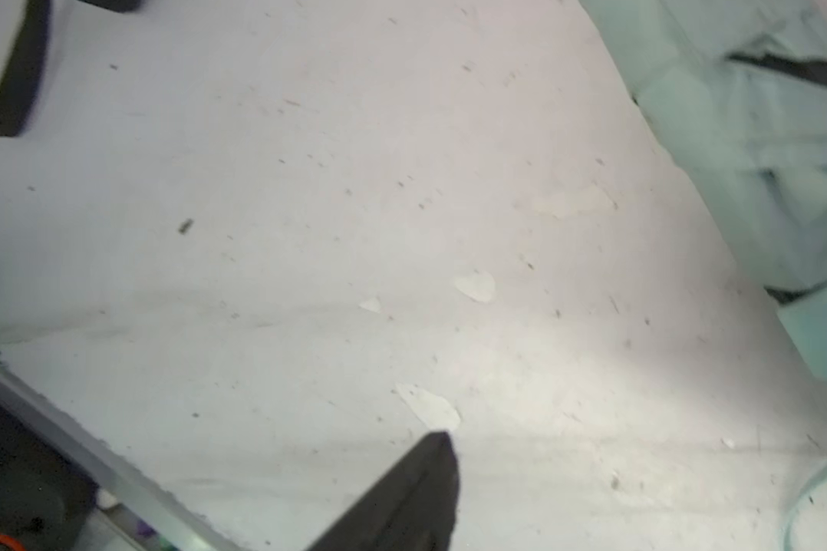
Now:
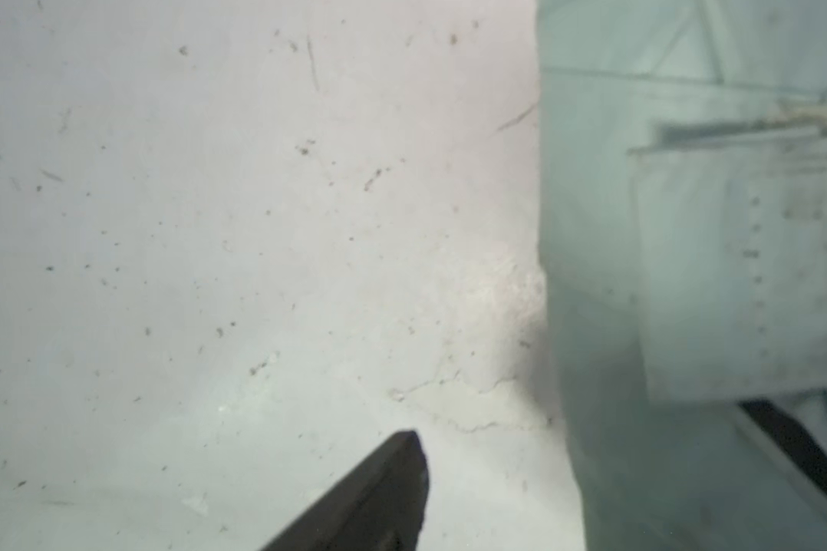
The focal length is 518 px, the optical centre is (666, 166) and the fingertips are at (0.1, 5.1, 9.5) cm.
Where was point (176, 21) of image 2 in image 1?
[392, 4]
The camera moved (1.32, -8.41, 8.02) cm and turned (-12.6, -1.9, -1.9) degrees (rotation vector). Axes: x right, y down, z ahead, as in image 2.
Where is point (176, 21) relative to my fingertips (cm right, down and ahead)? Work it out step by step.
In image 1: (392, 4)
Lens distortion: small
With the camera's turn undone = (392, 4) rotated by (12.6, 1.9, 1.9) degrees = (395, -138)
Parallax in x = 395 - 176 = 219 px
Pixels from centre = 395 - 666 = -271 px
Depth = (focal length * move right - pixels from centre * move ahead) / parallax = (518 * 1.32 - (-271) * 8.02) / 219 = (683.76 - (-2173.42)) / 219 = 2857.18 / 219 = 13.0 cm
Right of the camera ~ -12.4 cm
Down from the camera ~ -3.4 cm
From the fingertips = (right, down, depth) - fingertips = (-12.4, -3.4, 13.0) - (0.1, 5.1, 9.5) = (-12.5, -8.5, 3.5) cm
Between the fingers? no
